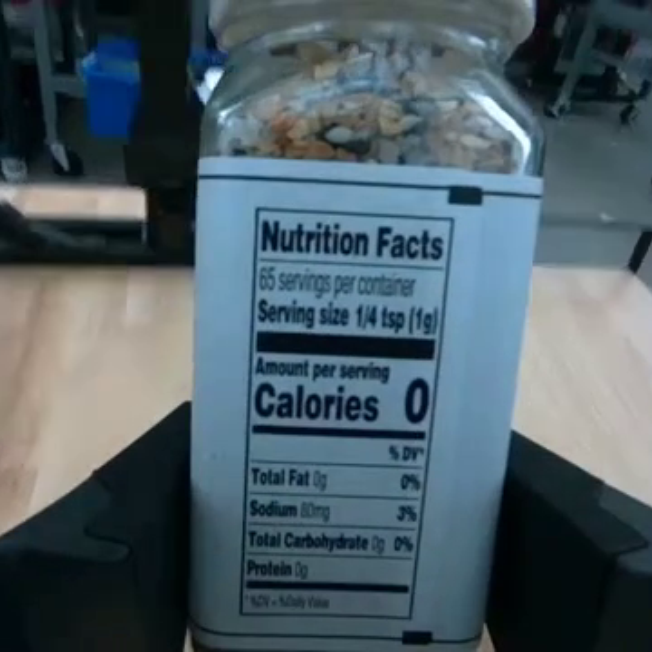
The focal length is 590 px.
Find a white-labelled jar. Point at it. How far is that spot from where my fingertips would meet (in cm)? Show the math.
Where the fingertips would meet: pixel (331, 431), depth: about 10.9 cm
White-labelled jar: pixel (361, 345), depth: about 7.4 cm
Forward = object depth - fingertip depth = 7.4 - 10.9 = -3.5 cm
Right of the fingertips: about 0.0 cm
Down from the fingertips: about -1.7 cm
Total distance = sqrt(forward^2 + right^2 + down^2) = sqrt((-3.5)^2 + 0.0^2 + (-1.7)^2) = 3.9 cm
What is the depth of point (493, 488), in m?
0.078
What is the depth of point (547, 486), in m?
0.074
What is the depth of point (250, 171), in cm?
7.1
